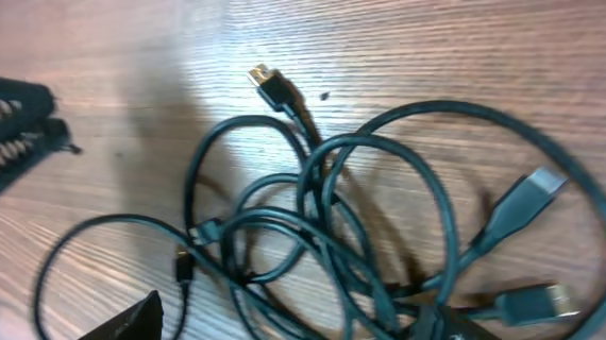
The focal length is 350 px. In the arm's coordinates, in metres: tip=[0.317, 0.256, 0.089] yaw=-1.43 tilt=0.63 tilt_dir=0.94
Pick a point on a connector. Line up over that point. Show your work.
Connector: at (272, 85)
Where the gripper would land: (381, 255)
Gap right in the image ~ -0.063 m
Gap up in the image ~ 0.096 m
Image right, in the arm's axes = (cos(yaw), sin(yaw)) = (cos(-1.43), sin(-1.43)) = (0.140, -0.990)
Image up, in the arm's axes = (-sin(yaw), cos(yaw)) = (0.990, 0.140)
Move = gap right * image right + gap up * image up = -0.063 * (0.140, -0.990) + 0.096 * (0.990, 0.140) = (0.086, 0.076) m
Target = tip + move = (0.317, 0.256) + (0.086, 0.076) = (0.403, 0.332) m
Length of the move = sqrt(0.086**2 + 0.076**2) = 0.115 m
Lined up before moving (within 0.02 m)? 0.115 >= 0.02, so no
